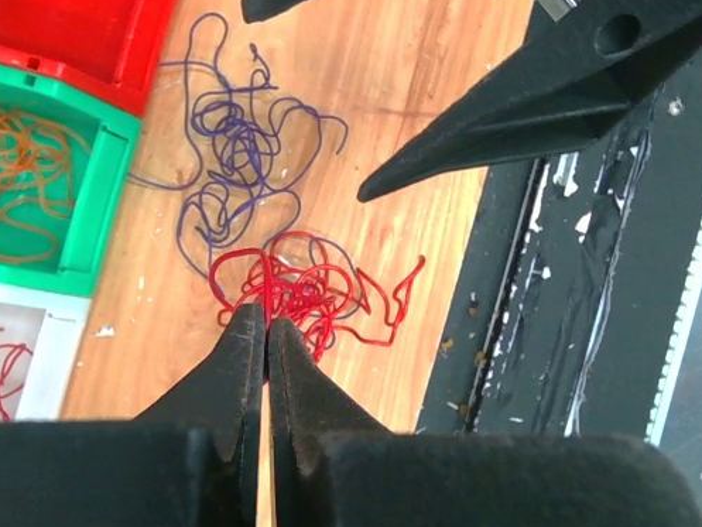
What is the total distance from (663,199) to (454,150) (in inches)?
13.33

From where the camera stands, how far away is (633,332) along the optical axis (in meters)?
0.456

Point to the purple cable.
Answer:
(233, 163)

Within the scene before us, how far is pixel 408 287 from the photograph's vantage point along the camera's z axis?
43.6 cm

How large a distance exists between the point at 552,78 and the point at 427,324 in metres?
0.300

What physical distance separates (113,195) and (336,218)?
15.2cm

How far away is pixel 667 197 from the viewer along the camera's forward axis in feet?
1.508

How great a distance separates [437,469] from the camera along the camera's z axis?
0.035 meters

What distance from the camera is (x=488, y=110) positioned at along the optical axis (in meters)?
0.160

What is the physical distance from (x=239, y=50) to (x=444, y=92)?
148 millimetres

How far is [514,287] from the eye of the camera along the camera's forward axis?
0.449 m

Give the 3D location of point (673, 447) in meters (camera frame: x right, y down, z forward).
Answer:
(0.222, 0.128, 0.460)

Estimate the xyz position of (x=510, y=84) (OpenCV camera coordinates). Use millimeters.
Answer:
(39, -45, 156)

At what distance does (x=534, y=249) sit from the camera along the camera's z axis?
45.1 centimetres

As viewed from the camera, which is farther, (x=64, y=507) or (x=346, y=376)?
(x=346, y=376)

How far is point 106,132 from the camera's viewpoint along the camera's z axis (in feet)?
1.195

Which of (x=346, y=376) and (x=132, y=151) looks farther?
(x=346, y=376)

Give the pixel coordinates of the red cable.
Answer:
(308, 290)
